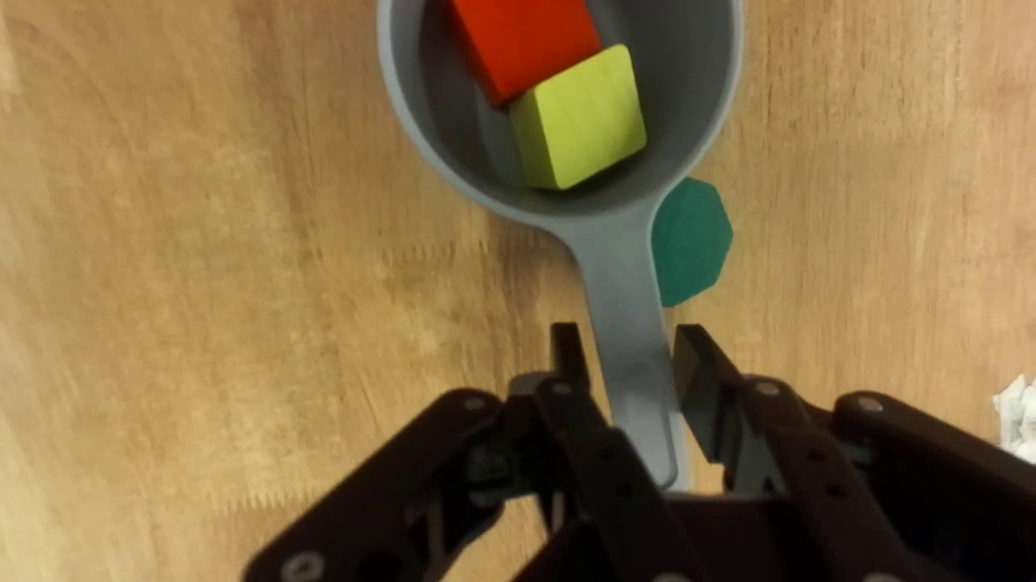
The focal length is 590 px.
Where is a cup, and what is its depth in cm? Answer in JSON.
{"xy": [681, 35], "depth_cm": 16.3}
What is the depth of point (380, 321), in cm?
20.3
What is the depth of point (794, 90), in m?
0.207
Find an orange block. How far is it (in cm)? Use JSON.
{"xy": [527, 37], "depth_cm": 15.9}
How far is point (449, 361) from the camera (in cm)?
20.9
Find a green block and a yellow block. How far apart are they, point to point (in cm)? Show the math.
Green block: at (692, 231), depth: about 16.5 cm
Yellow block: at (577, 122), depth: about 15.8 cm
Difference across the image: about 4.3 cm
Depth difference = 16.5 - 15.8 = 0.7 cm
Total distance = sqrt(difference across the image^2 + depth difference^2) = sqrt(4.3^2 + 0.7^2) = 4.4 cm
